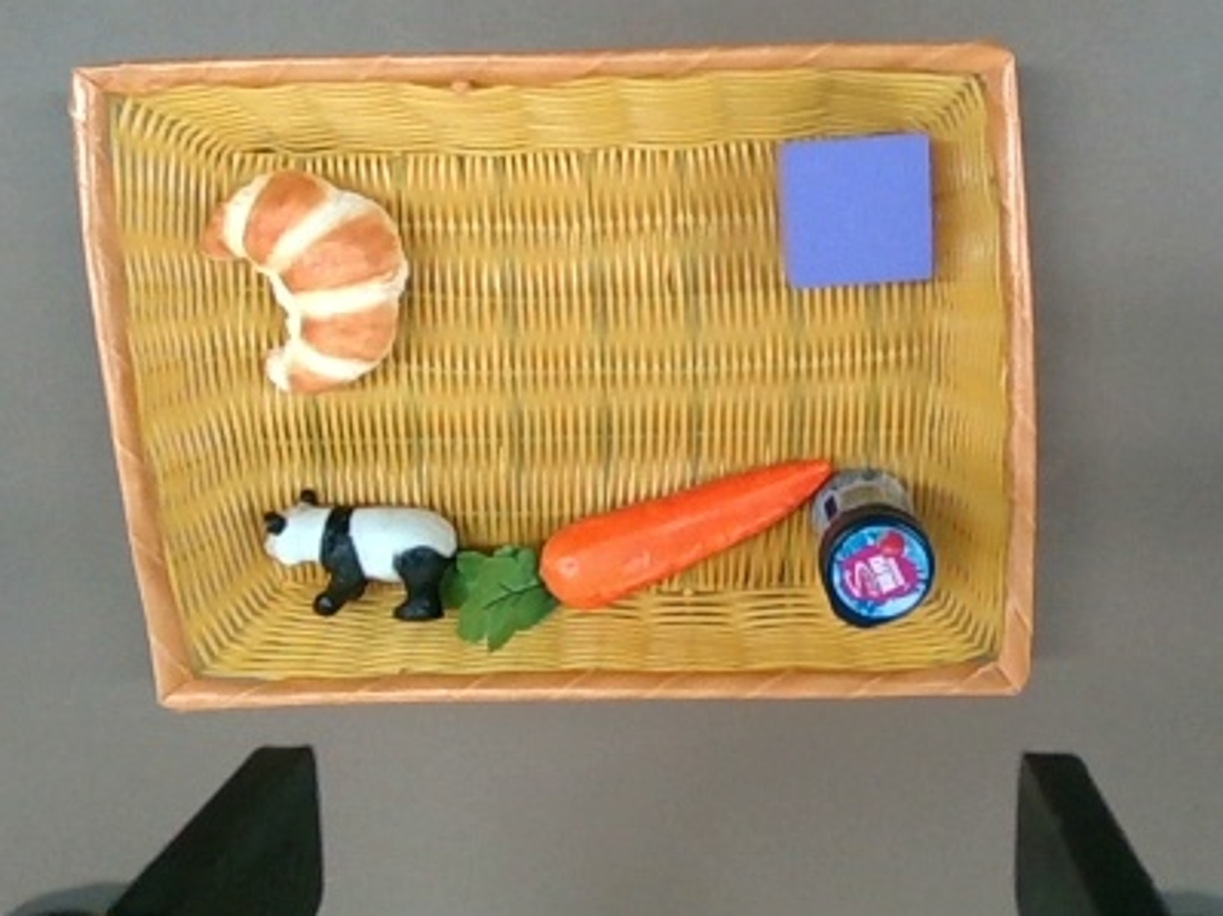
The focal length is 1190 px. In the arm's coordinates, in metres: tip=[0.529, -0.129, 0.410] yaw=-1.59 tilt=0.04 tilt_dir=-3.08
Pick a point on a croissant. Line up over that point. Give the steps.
Croissant: pixel (326, 252)
Where the gripper would land: (719, 398)
Gap right in the picture ~ -0.167 m
Gap up in the picture ~ 0.074 m
Picture right, in the arm's axes = (cos(yaw), sin(yaw)) = (cos(-1.59), sin(-1.59)) = (-0.019, -1.000)
Picture up, in the arm's axes = (-sin(yaw), cos(yaw)) = (1.000, -0.019)
Move = gap right * picture right + gap up * picture up = -0.167 * (-0.019, -1.000) + 0.074 * (1.000, -0.019) = (0.077, 0.166) m
Target = tip + move = (0.529, -0.129) + (0.077, 0.166) = (0.606, 0.037) m
Distance to move = sqrt(0.077**2 + 0.166**2) = 0.183 m
Lined up to begin with (within 0.02 m)? 0.183 >= 0.02, so no
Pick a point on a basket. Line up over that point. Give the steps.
Basket: pixel (605, 347)
Where the gripper would land: (719, 398)
Gap right in the picture ~ -0.053 m
Gap up in the picture ~ 0.025 m
Picture right, in the arm's axes = (cos(yaw), sin(yaw)) = (cos(-1.59), sin(-1.59)) = (-0.019, -1.000)
Picture up, in the arm's axes = (-sin(yaw), cos(yaw)) = (1.000, -0.019)
Move = gap right * picture right + gap up * picture up = -0.053 * (-0.019, -1.000) + 0.025 * (1.000, -0.019) = (0.026, 0.053) m
Target = tip + move = (0.529, -0.129) + (0.026, 0.053) = (0.555, -0.076) m
Distance to move = sqrt(0.026**2 + 0.053**2) = 0.059 m
Lined up to begin with (within 0.02 m)? 0.059 >= 0.02, so no
